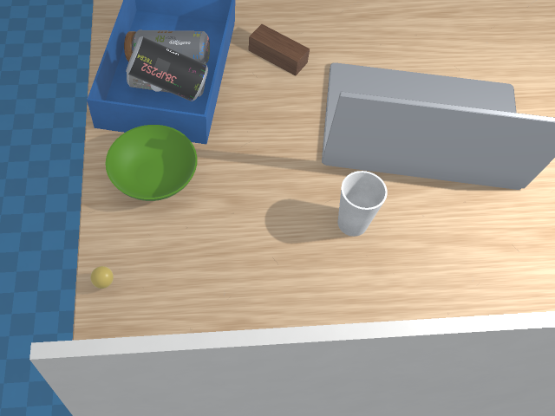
### Which has more distance from the camera: the block near (278, 49) or the cup near (361, 195)? Answer in a sentence.
The block lies farther out.

### how far away is pixel (337, 162) from the camera in this shot
Tell me briefly.
Looks like 1114 mm.

### Looking at this photo, what's the depth of the can near (166, 68)? Answer in a sentence.
It's roughly 1050 mm from the lens.

### How far are the cup near (361, 195) and pixel (162, 174) from each other? Tell me briefly.
approx 329 mm

### In this picture, how far from the camera is the bowl near (151, 162)? Tell me briefly.
Looks like 1102 mm.

### Camera distance of pixel (258, 176)? Tell me briefly.
1108 mm.

